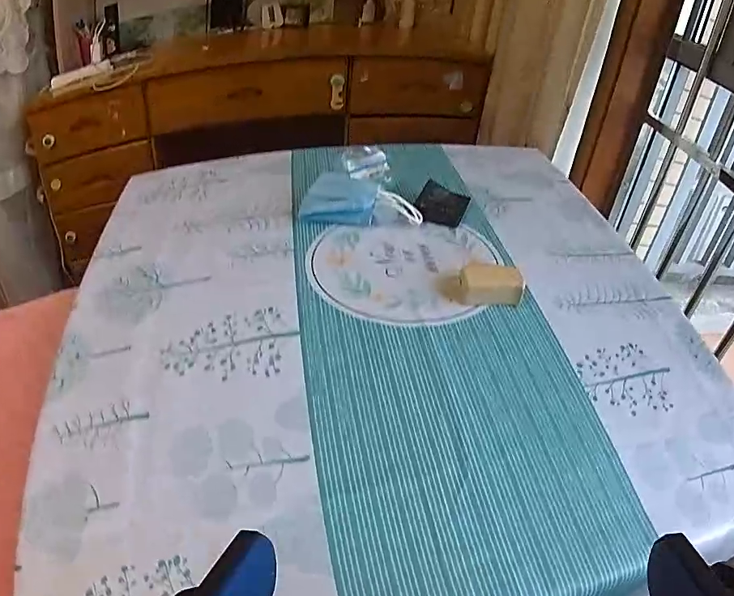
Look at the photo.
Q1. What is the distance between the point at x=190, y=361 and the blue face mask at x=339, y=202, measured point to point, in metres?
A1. ~0.245m

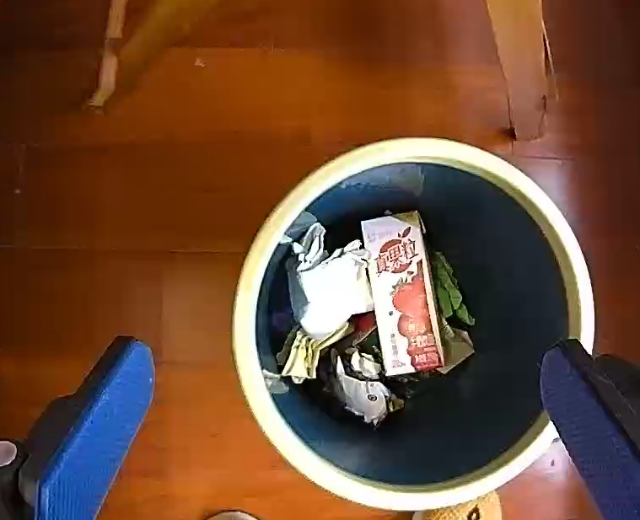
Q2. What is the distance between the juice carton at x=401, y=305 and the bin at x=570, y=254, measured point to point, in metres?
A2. ~0.157m

